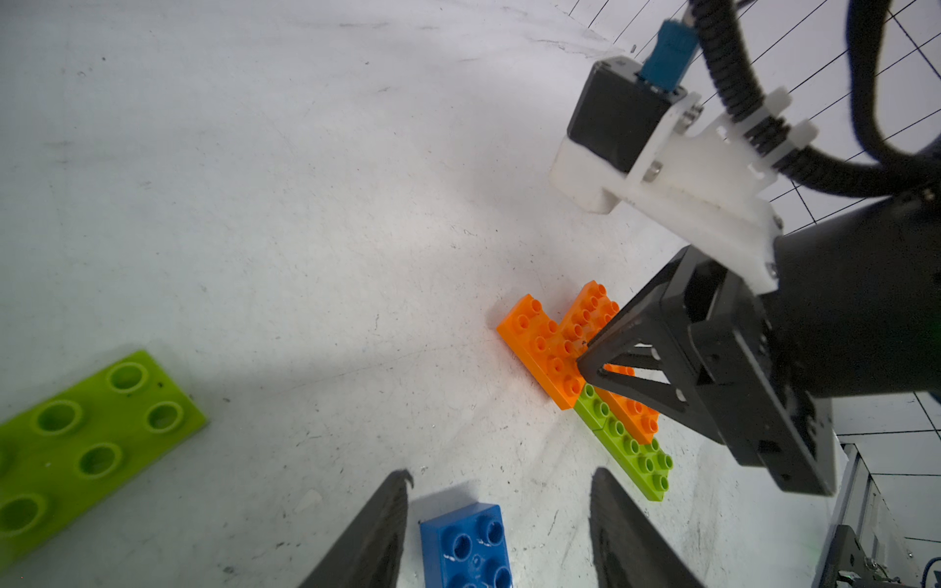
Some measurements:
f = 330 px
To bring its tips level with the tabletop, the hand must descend 6.9 cm.
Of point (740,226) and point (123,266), point (740,226) is higher.
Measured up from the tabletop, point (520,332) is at 2.0 cm.
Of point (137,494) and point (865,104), point (137,494) is lower.
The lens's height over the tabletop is 16.0 cm.
